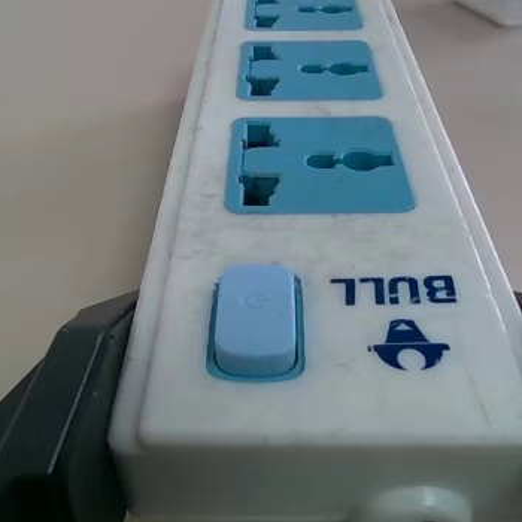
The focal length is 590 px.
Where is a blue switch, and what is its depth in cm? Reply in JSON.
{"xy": [255, 321], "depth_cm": 7.7}
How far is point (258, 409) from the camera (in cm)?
7.0
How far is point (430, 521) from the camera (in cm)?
7.4
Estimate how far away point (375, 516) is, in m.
0.075
